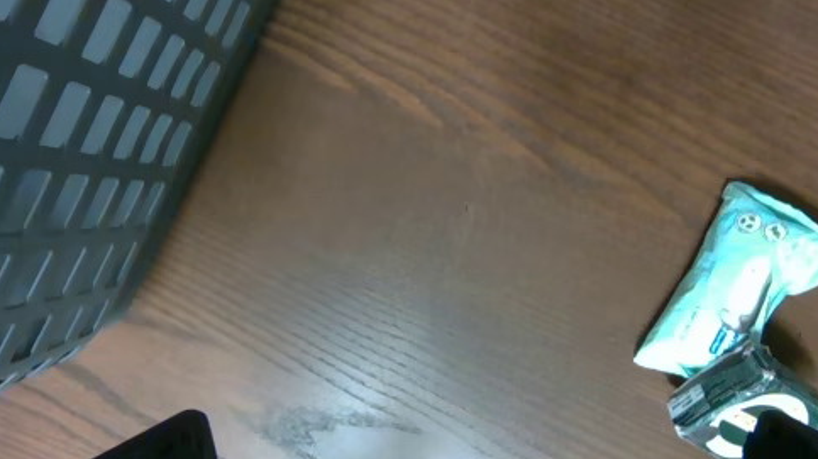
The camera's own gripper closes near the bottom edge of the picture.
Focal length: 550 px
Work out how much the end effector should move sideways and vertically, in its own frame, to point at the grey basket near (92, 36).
0.140 meters to the left, 0.055 meters up

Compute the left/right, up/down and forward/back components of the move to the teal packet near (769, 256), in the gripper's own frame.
0.168 meters to the right, 0.068 meters down, 0.207 meters forward

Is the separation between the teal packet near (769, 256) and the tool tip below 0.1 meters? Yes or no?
No

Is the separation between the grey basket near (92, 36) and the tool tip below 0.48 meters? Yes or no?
Yes

